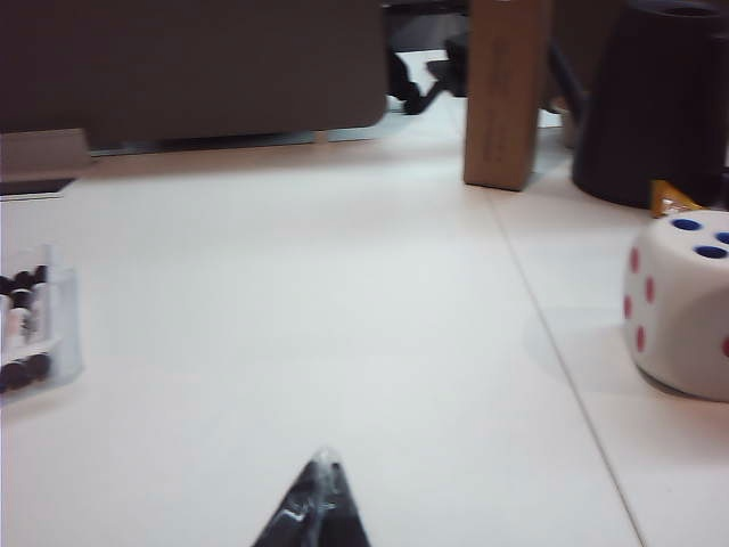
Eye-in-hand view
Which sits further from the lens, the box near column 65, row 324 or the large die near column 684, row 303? The box.
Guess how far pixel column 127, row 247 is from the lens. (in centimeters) 49.5 cm.
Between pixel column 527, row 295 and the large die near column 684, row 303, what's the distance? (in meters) 0.124 m.
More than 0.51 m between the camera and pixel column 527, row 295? No.
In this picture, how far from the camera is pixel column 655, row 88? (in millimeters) 450 mm.
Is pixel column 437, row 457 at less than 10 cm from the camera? No.
